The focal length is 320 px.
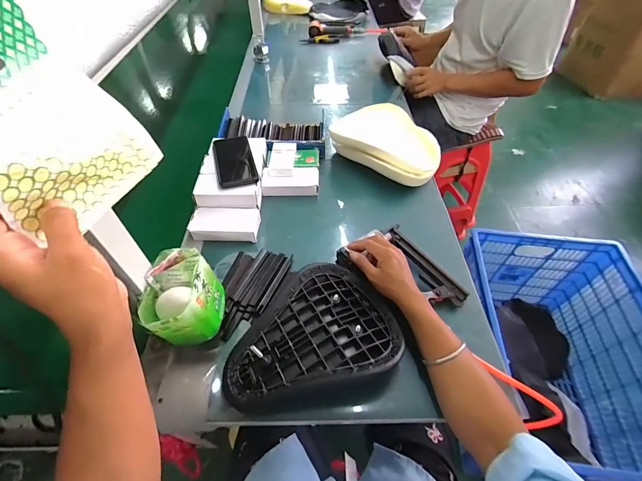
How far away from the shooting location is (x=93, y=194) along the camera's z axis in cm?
27.2

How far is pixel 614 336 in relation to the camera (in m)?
1.060

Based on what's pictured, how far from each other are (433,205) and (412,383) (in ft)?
1.226

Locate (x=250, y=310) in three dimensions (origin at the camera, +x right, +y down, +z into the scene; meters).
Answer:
(-0.116, 0.115, 0.518)

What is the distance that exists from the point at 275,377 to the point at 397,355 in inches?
6.40

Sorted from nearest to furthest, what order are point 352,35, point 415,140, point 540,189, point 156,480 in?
point 156,480 < point 415,140 < point 352,35 < point 540,189

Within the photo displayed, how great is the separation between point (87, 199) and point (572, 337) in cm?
157.3

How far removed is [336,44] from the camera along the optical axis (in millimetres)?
1335

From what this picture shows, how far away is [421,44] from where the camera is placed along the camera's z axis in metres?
1.135

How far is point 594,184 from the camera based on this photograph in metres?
1.850

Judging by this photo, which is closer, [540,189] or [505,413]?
[505,413]

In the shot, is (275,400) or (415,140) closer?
(275,400)

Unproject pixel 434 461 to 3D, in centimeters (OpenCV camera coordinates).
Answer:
(19.5, 38.1, 54.4)

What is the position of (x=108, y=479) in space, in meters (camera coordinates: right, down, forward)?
(-0.173, 0.195, 0.257)

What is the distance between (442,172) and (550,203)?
1070 mm

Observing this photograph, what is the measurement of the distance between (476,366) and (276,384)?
0.262m

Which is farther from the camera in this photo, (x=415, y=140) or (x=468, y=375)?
(x=415, y=140)

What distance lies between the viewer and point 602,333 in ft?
3.627

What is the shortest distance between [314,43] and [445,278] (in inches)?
47.46

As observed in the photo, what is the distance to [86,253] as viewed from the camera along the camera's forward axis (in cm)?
22.3

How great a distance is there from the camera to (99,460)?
25.6cm

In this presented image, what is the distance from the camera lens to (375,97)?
120.9 centimetres

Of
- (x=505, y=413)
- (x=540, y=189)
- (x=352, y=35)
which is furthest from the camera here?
(x=540, y=189)
